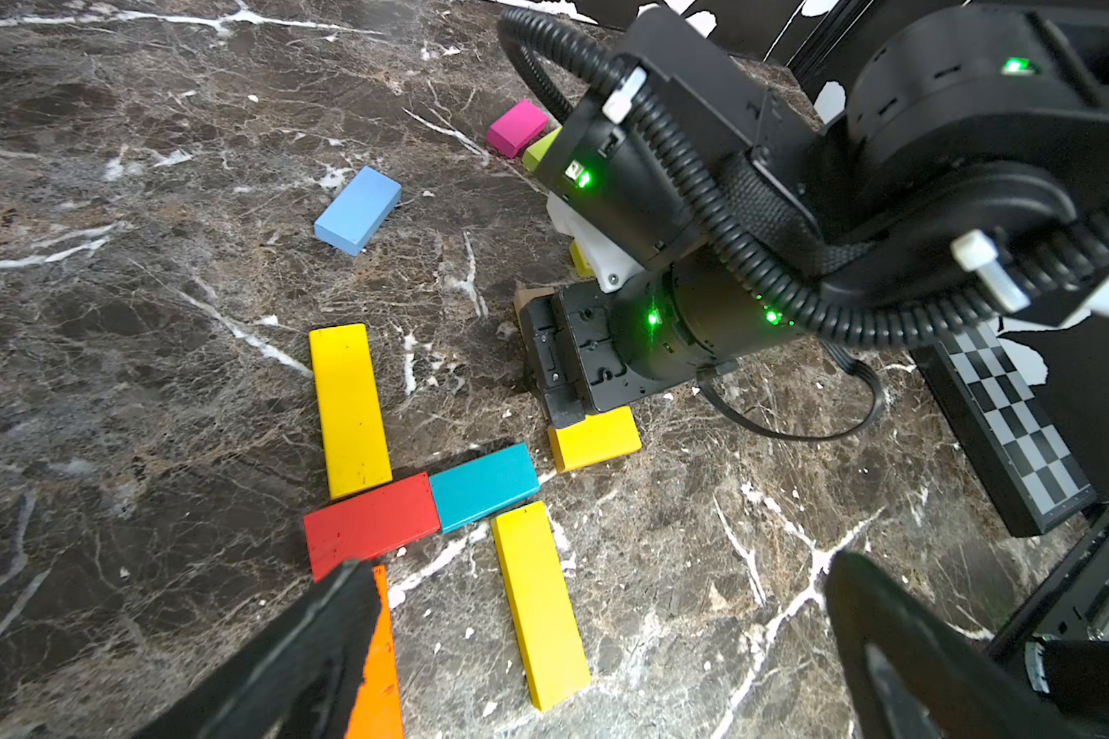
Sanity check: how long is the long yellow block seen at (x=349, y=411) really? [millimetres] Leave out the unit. 89
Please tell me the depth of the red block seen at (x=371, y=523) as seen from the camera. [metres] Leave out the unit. 0.237
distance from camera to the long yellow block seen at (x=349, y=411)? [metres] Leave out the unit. 0.258
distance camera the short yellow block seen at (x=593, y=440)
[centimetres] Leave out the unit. 30.8
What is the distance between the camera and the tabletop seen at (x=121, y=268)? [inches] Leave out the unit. 10.1
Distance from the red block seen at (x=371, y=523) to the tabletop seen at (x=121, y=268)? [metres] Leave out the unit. 0.193
